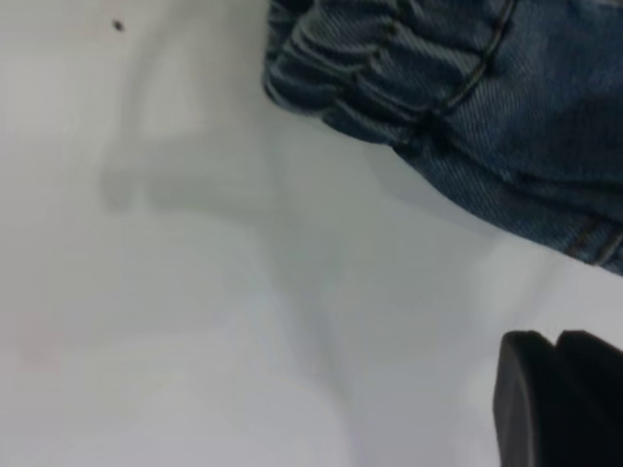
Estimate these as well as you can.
Input: camera to the spot at pixel (9, 266) distance pls
A rough figure will do. Spell it out.
Output: twenty-six centimetres
Input: Which one is more distant from the lens: the spot at pixel (401, 240) or the spot at pixel (593, 444)?
Output: the spot at pixel (401, 240)
Input: From the camera, how far is the spot at pixel (134, 278)? A rough figure will do. Spell it out.
Output: twenty-seven centimetres
Input: The spot at pixel (583, 451) and the spot at pixel (298, 154): which of them is farther from the lens?
Output: the spot at pixel (298, 154)
